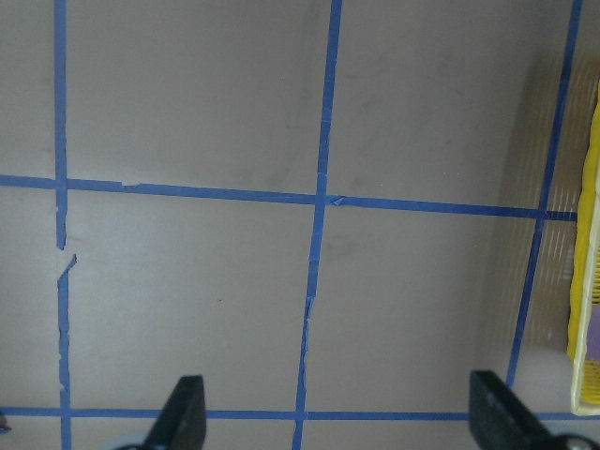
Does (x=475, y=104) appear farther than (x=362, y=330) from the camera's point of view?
No

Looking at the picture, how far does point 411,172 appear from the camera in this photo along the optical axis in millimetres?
431

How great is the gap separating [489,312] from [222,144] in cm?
33.2

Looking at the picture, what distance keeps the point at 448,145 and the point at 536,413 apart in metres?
0.334

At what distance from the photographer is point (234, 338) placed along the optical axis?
44.9cm

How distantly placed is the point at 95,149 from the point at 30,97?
0.068 metres

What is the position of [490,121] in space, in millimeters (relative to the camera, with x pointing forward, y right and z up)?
(429, 187, 104)

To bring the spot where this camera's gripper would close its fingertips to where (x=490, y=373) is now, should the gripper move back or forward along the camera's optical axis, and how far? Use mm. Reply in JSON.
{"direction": "back", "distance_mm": 18}

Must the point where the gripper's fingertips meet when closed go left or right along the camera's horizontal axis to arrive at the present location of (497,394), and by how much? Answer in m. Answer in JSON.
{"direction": "right", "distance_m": 0.045}

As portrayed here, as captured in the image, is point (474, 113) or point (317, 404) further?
point (317, 404)

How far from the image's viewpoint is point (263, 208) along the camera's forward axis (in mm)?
424

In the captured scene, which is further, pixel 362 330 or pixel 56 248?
pixel 362 330

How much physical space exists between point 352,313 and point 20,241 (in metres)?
0.330

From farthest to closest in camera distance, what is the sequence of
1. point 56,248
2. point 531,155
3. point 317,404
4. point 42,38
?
point 317,404 > point 531,155 > point 56,248 > point 42,38

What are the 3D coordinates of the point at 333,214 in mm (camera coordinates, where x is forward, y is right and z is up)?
(432, 32, 12)

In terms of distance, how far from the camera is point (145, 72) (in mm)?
388

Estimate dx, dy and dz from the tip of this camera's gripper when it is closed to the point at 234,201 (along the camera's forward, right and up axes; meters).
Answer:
(0.259, -0.076, 0.082)

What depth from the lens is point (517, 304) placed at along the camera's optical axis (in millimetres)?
473

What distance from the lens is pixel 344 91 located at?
409 millimetres

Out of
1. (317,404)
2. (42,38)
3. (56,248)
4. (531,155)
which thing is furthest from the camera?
(317,404)

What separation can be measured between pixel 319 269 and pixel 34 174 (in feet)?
0.921

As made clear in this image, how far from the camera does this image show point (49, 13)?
0.370m

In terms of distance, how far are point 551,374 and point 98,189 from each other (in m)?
0.524

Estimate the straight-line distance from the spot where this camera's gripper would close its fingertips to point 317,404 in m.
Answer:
0.341

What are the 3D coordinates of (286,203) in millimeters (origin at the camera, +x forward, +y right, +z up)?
(425, -14, 22)

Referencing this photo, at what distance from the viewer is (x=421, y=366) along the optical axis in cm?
47.7

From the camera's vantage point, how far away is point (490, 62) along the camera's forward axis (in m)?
0.417
